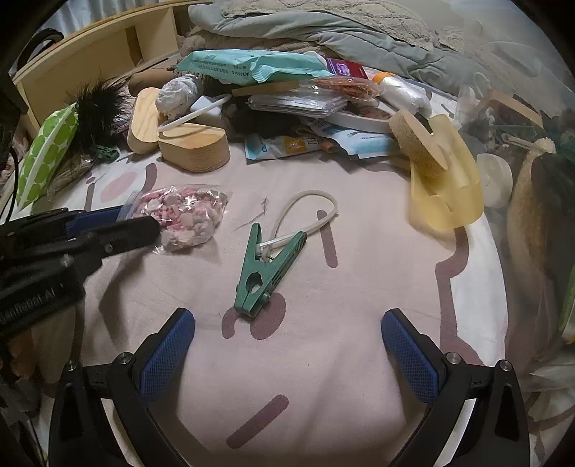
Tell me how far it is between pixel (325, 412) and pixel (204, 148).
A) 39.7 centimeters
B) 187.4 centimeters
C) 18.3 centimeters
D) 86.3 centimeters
C) 18.3 centimeters
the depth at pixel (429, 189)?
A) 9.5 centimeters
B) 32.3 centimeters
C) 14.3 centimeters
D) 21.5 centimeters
C) 14.3 centimeters
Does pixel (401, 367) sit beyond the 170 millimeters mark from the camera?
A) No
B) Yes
A) No
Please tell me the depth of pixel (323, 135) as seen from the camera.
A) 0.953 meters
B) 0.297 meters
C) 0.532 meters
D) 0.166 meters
D) 0.166 meters
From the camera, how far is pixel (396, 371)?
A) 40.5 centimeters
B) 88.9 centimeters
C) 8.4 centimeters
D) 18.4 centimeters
C) 8.4 centimeters
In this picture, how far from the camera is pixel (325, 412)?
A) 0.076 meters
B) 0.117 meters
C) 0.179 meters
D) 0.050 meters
A) 0.076 meters
